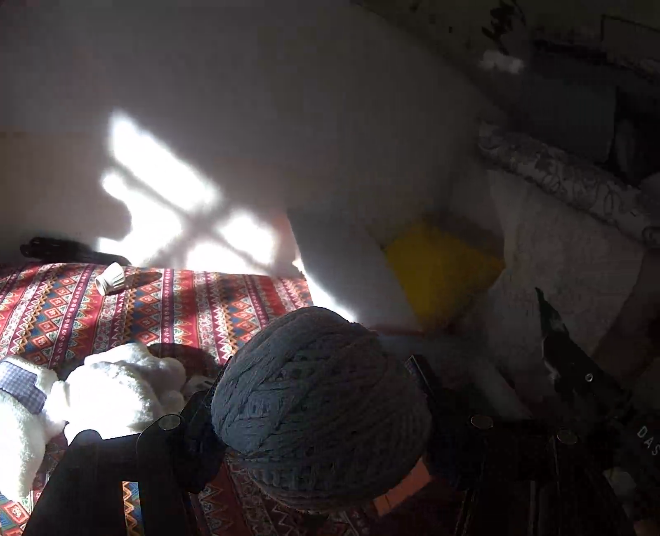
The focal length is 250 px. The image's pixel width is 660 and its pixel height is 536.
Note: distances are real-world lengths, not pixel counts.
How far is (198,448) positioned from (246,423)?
0.02 m

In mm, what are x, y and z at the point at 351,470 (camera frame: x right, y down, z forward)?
(7, 58, 61)

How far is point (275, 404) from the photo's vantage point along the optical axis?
0.07 metres

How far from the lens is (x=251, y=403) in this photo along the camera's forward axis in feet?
0.23

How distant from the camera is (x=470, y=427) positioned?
2.47 inches

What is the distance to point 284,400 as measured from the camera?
6.7 cm

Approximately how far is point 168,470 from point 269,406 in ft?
0.13

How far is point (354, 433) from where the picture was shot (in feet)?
0.21

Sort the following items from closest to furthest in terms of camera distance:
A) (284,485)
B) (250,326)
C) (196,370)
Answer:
(284,485) → (196,370) → (250,326)

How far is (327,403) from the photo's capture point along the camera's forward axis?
6.7 cm

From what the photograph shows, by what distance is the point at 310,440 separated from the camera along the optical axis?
6.4cm

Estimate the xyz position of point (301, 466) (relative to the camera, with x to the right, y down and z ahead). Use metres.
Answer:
(-0.008, 0.057, 0.061)

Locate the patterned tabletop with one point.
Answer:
(173, 301)

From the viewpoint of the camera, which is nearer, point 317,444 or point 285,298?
point 317,444

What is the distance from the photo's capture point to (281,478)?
0.06 metres

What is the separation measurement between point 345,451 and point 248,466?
33mm

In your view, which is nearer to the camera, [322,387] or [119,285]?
[322,387]

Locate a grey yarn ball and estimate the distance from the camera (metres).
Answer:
(320, 406), 0.067 metres

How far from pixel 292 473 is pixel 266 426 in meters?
0.02
